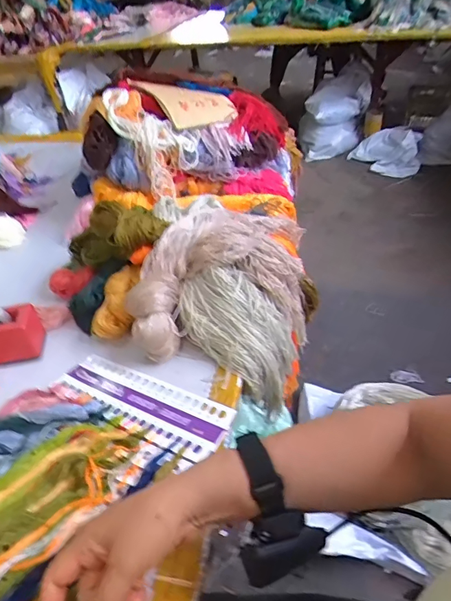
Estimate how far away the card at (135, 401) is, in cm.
56.3
